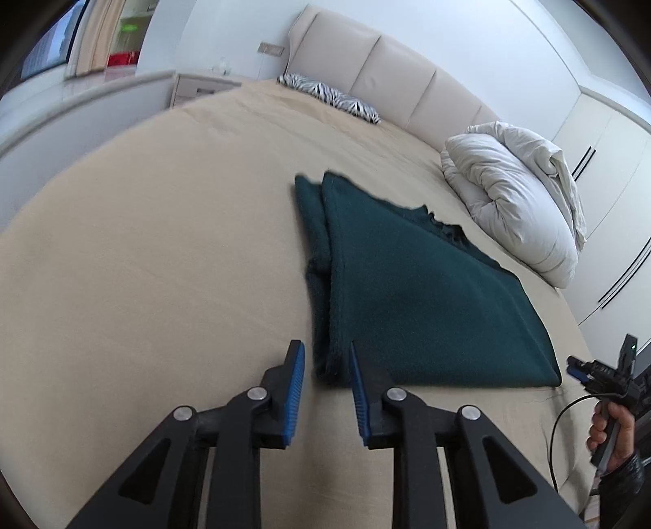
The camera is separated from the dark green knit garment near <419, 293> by 8.2 inches.
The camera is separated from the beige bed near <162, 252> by 5.5 inches.
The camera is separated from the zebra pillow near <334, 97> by 40.5 inches.
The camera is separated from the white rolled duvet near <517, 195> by 19.6 inches.
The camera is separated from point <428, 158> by 41.2 inches.
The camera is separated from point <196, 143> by 10.0 inches.
